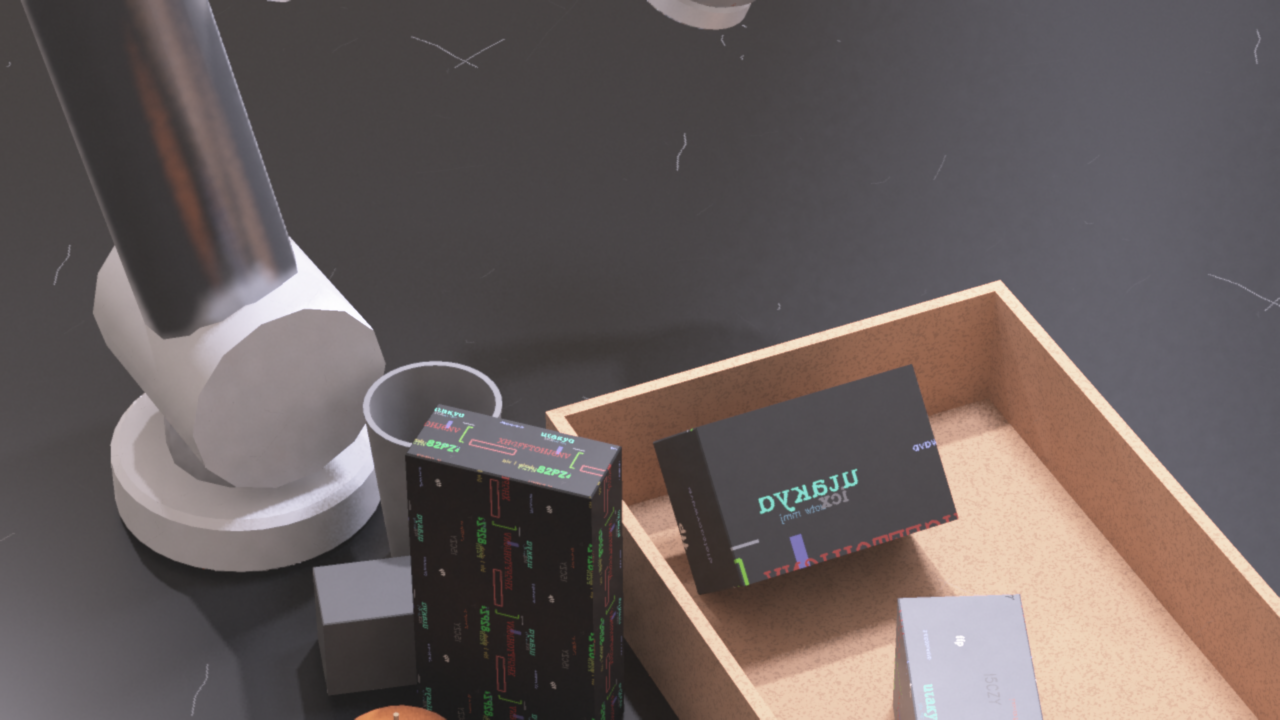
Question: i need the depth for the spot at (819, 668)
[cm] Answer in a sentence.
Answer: In this image, the depth of the spot at (819, 668) is roughly 196 centimeters.

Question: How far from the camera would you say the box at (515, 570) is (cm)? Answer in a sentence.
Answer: The distance between the lens and the box at (515, 570) is 185 centimeters.

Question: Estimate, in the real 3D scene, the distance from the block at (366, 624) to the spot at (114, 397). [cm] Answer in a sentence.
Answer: The segment joining the block at (366, 624) and the spot at (114, 397) has a length of 28 centimeters.

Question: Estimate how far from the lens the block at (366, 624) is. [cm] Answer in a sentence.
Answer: The distance from the camera to the block at (366, 624) comes out to 192 centimeters.

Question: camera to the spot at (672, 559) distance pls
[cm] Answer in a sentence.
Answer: The spot at (672, 559) lies at roughly 202 centimeters from the camera.

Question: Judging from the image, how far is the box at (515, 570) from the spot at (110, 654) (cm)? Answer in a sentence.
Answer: Between the box at (515, 570) and the spot at (110, 654), the distance is 24 centimeters.

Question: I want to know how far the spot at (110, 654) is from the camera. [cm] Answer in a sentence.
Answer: The photo places the spot at (110, 654) at a depth of 197 centimeters.

